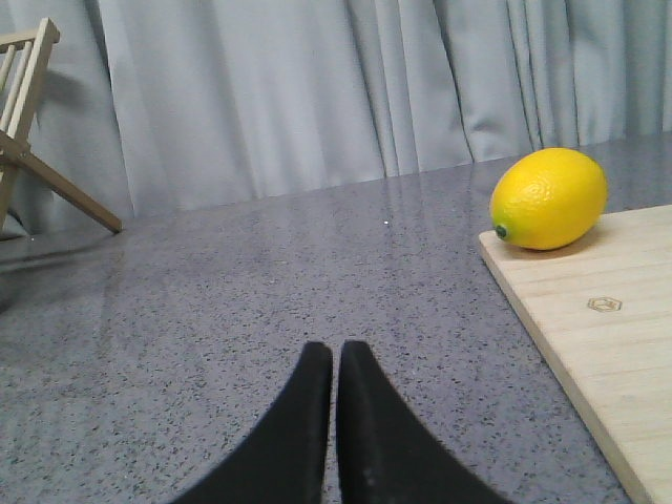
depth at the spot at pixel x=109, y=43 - 67.4 cm.
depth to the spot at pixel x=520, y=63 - 67.2 cm.
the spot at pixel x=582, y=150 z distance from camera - 68.3 cm.
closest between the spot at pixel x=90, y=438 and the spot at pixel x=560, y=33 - The spot at pixel x=90, y=438.
